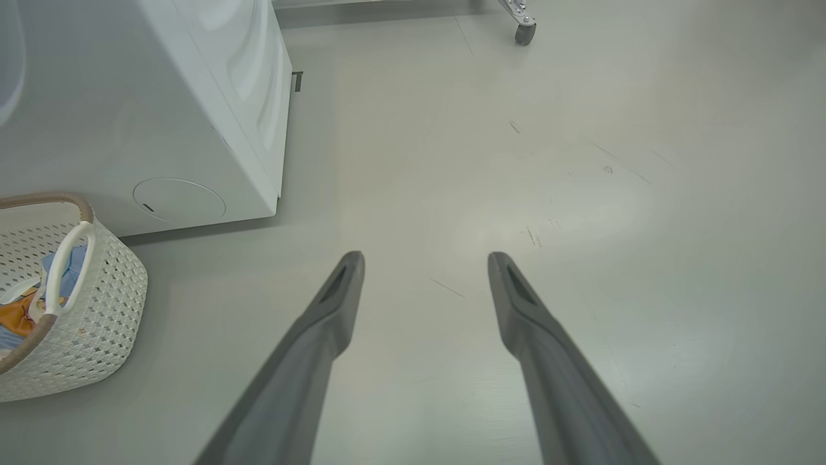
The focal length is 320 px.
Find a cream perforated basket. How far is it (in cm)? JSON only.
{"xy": [75, 347], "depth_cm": 31.6}
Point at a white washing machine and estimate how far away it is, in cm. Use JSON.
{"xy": [144, 81], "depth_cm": 28.9}
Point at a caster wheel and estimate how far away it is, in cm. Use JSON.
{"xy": [526, 31], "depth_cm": 77.4}
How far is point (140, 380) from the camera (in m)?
0.389
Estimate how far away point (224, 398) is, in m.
0.379
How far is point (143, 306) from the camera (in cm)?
42.5
